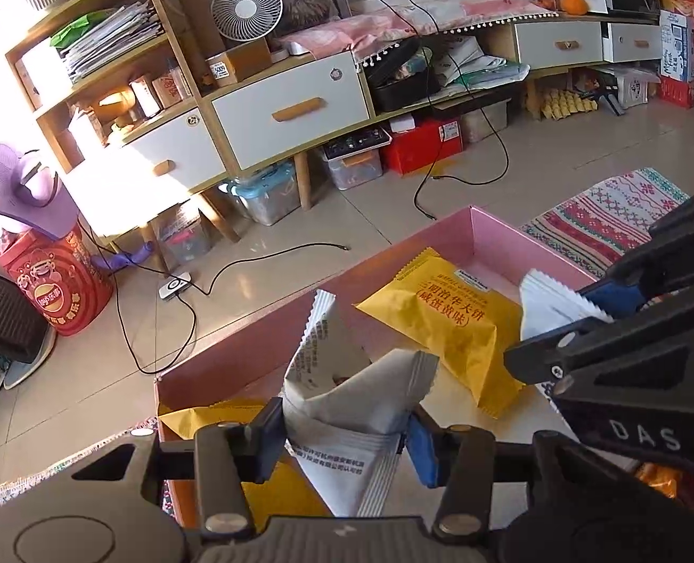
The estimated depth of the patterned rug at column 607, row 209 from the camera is 305 mm.
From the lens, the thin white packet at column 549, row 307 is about 126 mm away.
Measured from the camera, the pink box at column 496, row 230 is 258 mm away.
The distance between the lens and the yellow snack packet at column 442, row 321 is 203 mm.
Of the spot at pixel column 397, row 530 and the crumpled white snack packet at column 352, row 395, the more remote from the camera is the crumpled white snack packet at column 352, row 395.
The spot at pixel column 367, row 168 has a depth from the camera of 1102 mm.
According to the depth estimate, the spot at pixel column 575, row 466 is 74 mm from the camera.
